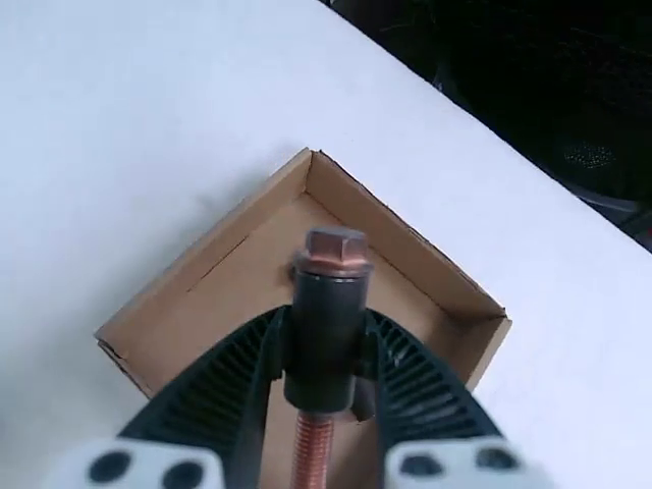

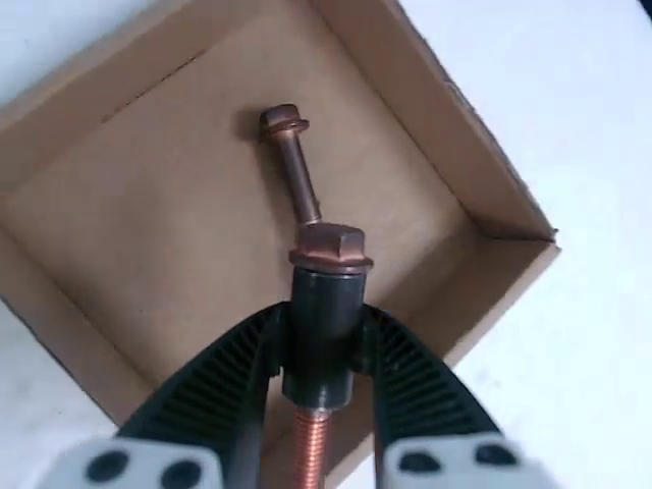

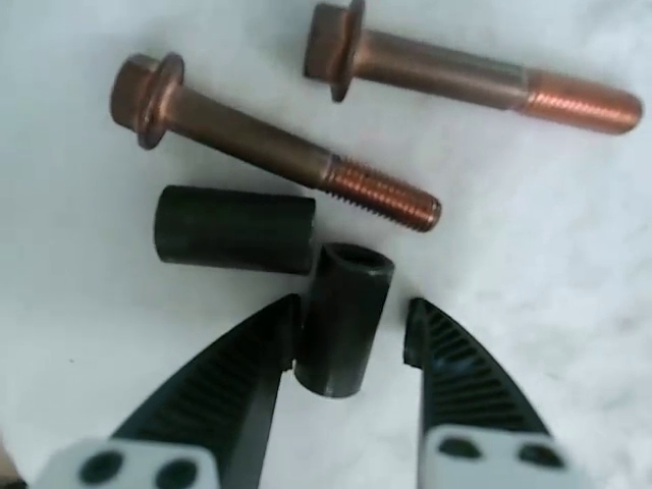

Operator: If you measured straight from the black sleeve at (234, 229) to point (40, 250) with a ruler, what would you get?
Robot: The distance is about 5.3 centimetres.
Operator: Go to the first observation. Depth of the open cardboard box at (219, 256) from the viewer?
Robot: Roughly 27.8 centimetres from the viewpoint.
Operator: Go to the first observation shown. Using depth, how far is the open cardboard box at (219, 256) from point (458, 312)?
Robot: Around 15.3 centimetres, point to point.
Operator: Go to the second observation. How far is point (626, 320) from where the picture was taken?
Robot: It's about 25.2 centimetres away.
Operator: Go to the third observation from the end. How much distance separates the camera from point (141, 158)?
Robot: Somewhere near 30.3 centimetres.
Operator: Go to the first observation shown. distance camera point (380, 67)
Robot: The camera is 38.8 centimetres from point (380, 67).
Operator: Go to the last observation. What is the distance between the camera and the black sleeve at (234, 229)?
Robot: It's about 10.1 centimetres away.
